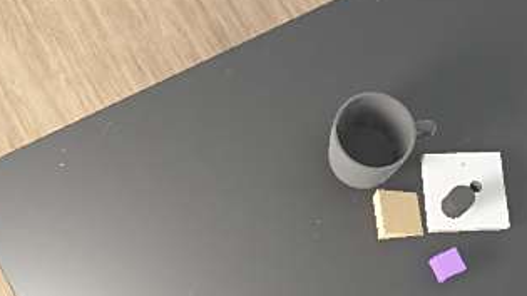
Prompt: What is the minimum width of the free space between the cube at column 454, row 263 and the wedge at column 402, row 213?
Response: 3.1 cm

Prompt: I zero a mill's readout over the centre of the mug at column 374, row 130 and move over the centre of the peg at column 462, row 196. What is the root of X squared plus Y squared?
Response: 12.3 cm

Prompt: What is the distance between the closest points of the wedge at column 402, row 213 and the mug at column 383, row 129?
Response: 0.8 cm

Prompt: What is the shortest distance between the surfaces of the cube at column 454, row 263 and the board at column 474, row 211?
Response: 2.5 cm

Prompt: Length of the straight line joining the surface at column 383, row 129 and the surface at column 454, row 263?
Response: 18.1 cm

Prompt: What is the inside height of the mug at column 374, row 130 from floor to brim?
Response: 8.4 cm

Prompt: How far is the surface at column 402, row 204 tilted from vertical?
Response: 60°

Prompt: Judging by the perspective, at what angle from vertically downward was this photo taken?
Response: 19°

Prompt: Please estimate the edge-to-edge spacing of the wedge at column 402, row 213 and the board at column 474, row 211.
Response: 0.7 cm

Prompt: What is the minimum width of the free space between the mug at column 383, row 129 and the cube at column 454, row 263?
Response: 10.5 cm

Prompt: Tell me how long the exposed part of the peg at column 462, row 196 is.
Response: 4.3 cm

